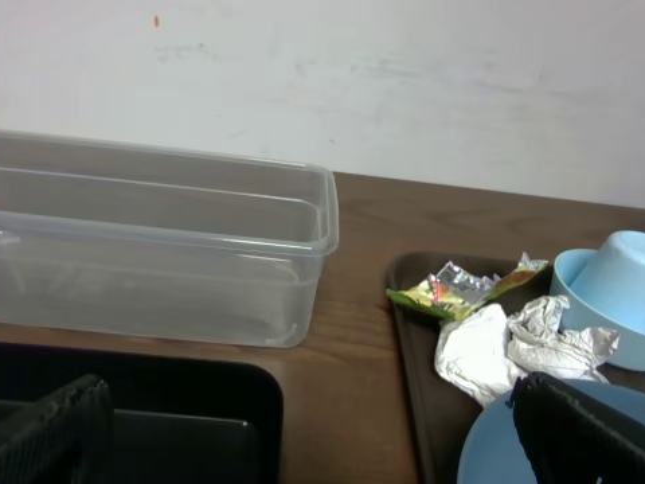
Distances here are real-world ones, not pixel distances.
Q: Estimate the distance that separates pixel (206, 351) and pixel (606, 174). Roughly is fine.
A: About 60 cm
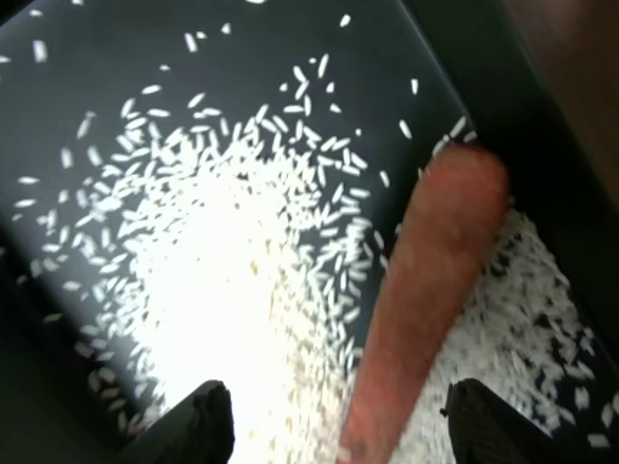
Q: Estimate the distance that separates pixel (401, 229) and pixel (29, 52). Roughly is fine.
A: About 14 cm
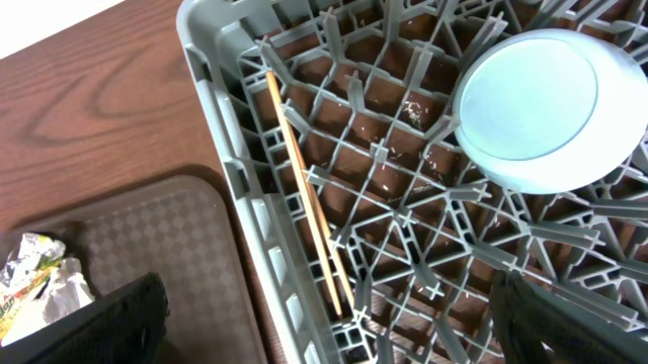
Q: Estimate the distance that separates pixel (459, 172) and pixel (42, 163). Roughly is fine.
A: About 46 cm
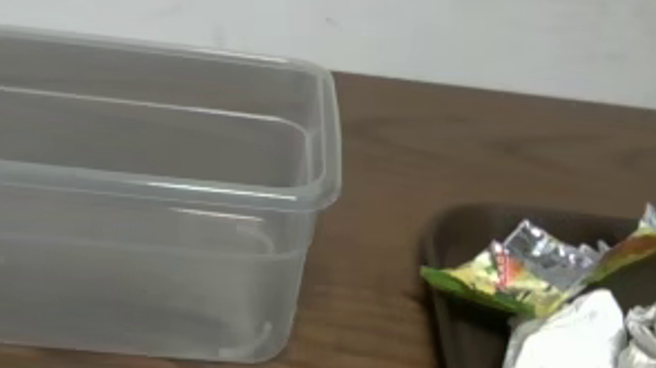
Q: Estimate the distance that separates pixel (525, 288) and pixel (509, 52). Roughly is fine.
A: About 31 cm
